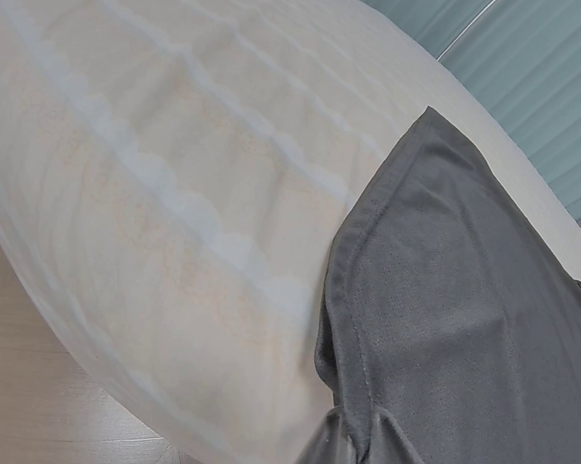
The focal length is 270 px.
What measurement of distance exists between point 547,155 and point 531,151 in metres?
0.10

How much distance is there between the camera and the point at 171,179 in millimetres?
123

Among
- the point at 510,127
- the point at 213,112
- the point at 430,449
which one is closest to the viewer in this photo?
the point at 430,449

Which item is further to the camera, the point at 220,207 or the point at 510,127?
the point at 510,127

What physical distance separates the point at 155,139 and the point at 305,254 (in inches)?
3.63

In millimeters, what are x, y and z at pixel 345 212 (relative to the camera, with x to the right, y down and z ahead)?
(31, -11, 156)

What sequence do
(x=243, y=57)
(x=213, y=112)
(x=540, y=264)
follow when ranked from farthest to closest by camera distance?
1. (x=540, y=264)
2. (x=243, y=57)
3. (x=213, y=112)

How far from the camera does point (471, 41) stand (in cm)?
111.0

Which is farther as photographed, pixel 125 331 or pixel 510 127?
pixel 510 127

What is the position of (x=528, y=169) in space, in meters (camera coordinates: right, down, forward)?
(0.827, -0.260, 0.747)

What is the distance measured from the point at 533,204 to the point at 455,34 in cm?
126.0

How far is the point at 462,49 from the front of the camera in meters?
1.16

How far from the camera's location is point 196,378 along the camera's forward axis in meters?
0.10

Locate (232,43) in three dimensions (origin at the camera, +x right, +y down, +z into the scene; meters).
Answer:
(-0.055, -0.159, 0.215)

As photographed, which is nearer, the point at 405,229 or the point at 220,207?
the point at 220,207

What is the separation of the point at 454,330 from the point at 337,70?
0.28 metres

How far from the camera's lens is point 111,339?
10.3cm

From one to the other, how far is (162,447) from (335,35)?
26.96 inches

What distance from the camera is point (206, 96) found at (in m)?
0.16

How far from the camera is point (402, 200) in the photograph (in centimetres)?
18.7

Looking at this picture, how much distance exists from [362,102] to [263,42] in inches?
4.45

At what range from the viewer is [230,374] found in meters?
0.10

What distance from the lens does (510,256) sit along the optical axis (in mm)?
230
